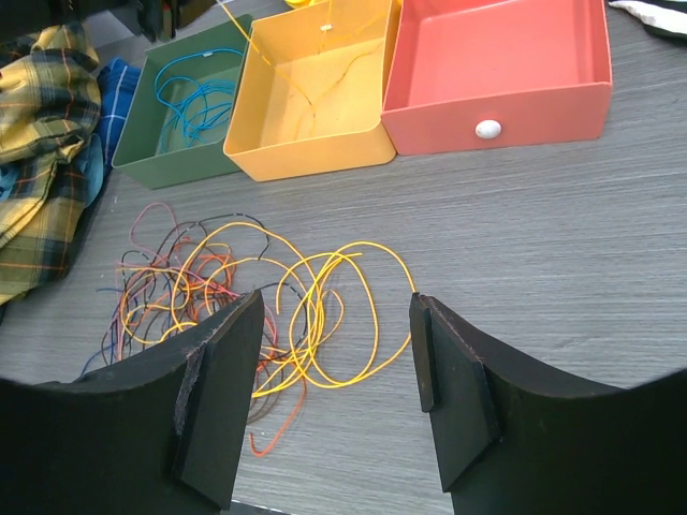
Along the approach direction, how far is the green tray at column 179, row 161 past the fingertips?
326 mm

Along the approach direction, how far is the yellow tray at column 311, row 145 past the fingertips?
272 mm

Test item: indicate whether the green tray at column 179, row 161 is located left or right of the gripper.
left

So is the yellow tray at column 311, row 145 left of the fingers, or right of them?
left

